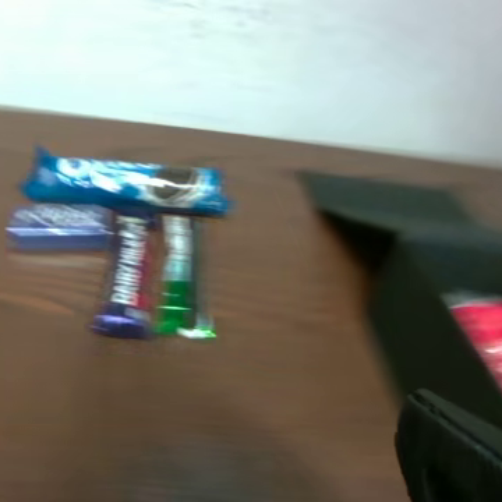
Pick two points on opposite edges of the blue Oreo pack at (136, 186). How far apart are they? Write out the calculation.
True size ≈ 17.8 cm
Edges: (31, 173), (225, 197)
Size in the image = √((225 − 31)² + (197 − 173)²) = 195 px
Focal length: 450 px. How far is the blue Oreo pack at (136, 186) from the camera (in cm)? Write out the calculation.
Depth = focal length × true size / size in the image = 450 × 17.8 / 195 = 41.1 cm
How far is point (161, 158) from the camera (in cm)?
53.6
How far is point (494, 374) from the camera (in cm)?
22.3
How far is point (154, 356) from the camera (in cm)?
30.6
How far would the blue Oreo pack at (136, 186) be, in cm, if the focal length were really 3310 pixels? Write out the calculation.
Depth = focal length × true size / size in the image = 3310 × 17.8 / 195 = 302.1 cm
